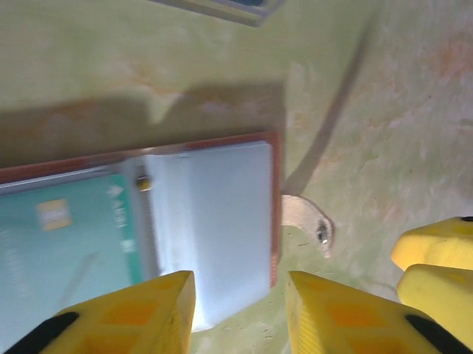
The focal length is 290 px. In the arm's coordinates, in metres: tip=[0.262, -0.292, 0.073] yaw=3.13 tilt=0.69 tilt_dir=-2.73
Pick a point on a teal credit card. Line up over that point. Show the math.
Teal credit card: pixel (69, 252)
Going straight down, the gripper lands at: (177, 220)
Error right in the image ≈ -0.044 m
Error up in the image ≈ -0.003 m
Image right, in the arm's axes = (cos(yaw), sin(yaw)) = (cos(3.13), sin(3.13)) = (-1.000, 0.012)
Image up, in the arm's axes = (-sin(yaw), cos(yaw)) = (-0.012, -1.000)
Move = error right * image right + error up * image up = -0.044 * (-1.000, 0.012) + (-0.003) * (-0.012, -1.000) = (0.044, 0.002) m
New position = tip + move = (0.262, -0.292) + (0.044, 0.002) = (0.306, -0.290) m
Distance to move = sqrt(0.044^2 + 0.002^2) = 0.044 m
Lined up before moving (within 0.02 m)? 0.044 >= 0.02, so no
